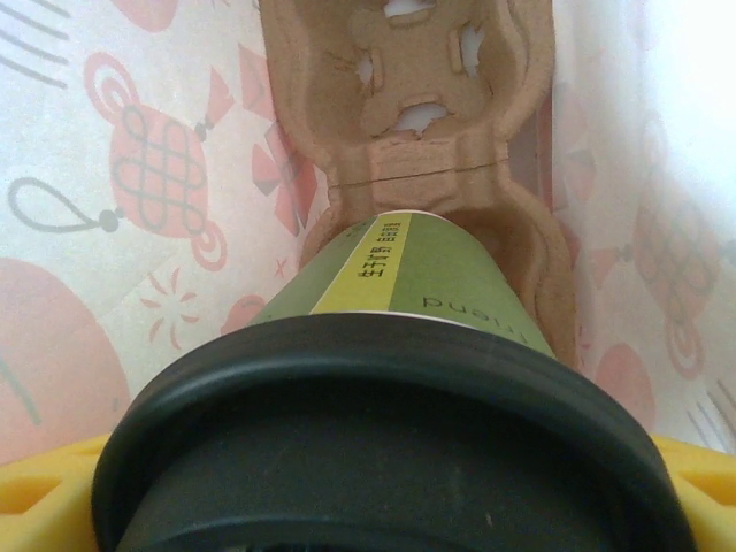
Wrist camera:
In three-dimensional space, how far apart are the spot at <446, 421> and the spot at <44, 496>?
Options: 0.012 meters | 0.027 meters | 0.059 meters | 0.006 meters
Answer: 0.059 meters
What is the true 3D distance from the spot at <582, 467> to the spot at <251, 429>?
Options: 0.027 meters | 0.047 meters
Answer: 0.047 meters
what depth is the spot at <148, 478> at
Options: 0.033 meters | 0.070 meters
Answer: 0.070 meters
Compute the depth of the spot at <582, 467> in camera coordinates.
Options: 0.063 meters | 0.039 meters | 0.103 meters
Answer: 0.063 meters
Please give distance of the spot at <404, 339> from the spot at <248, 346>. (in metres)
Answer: 0.022 meters
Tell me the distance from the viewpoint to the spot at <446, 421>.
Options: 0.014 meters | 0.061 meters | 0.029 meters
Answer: 0.061 meters
